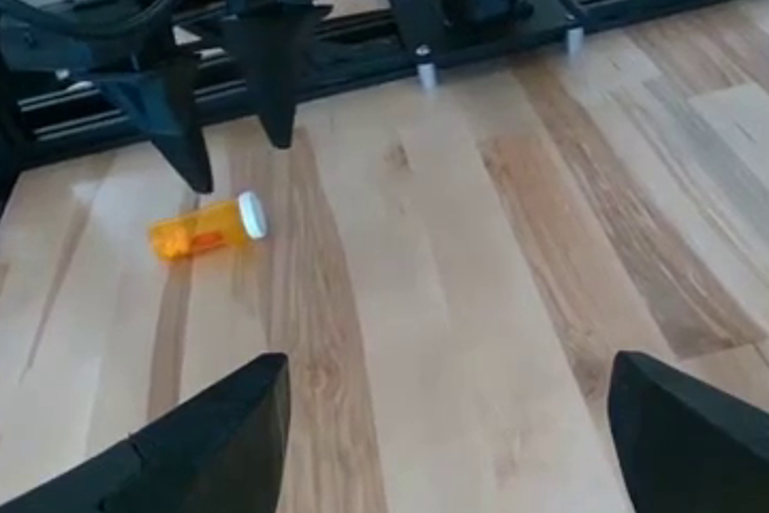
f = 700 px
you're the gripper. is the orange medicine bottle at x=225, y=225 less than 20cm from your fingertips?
Nope.

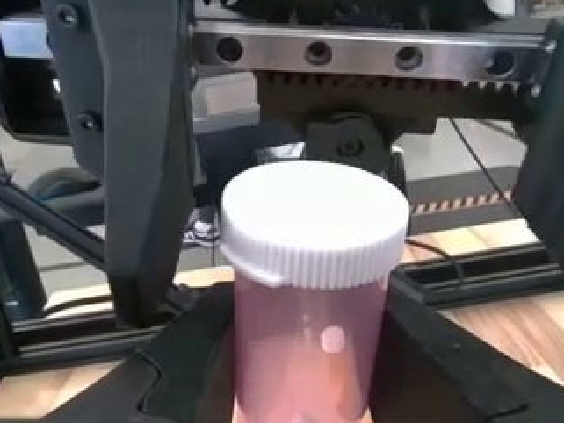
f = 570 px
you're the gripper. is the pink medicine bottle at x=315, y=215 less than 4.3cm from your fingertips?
Yep.

